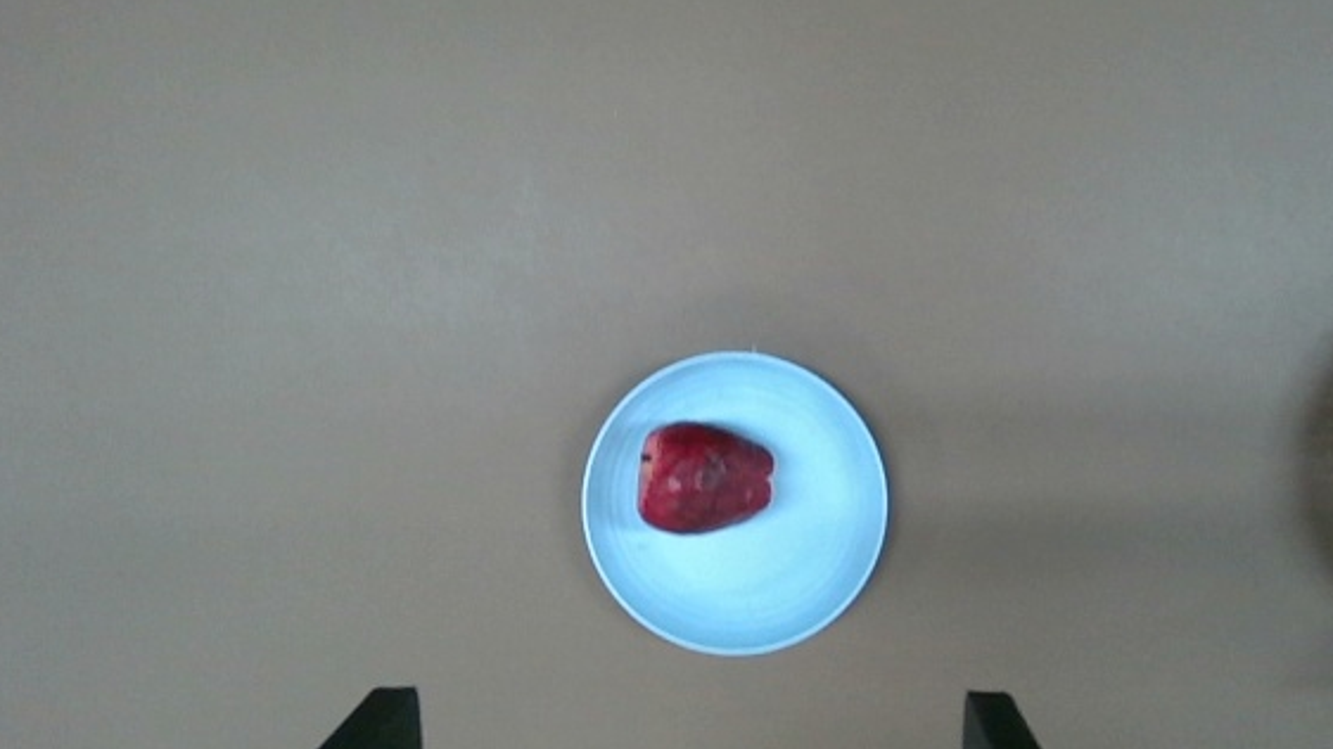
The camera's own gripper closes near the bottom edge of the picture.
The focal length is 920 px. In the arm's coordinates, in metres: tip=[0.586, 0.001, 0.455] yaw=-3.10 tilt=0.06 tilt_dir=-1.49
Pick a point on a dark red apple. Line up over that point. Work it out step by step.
Dark red apple: pixel (703, 477)
Spot straight below the gripper: (736, 479)
Gap right in the picture ≈ -0.020 m
Gap up in the picture ≈ 0.002 m
Picture right, in the arm's axes = (cos(yaw), sin(yaw)) = (cos(-3.10), sin(-3.10)) = (-0.999, -0.042)
Picture up, in the arm's axes = (-sin(yaw), cos(yaw)) = (0.042, -0.999)
Move = gap right · picture right + gap up · picture up = -0.020 · (-0.999, -0.042) + 0.002 · (0.042, -0.999) = (0.020, -0.001) m
Target = tip + move = (0.586, 0.001) + (0.020, -0.001) = (0.606, 0.000) m
Distance to move = √(0.020² + (-0.001)²) = 0.02002 m
Lined up before moving (within 0.02 m)? 0.02002 ≥ 0.02, so no
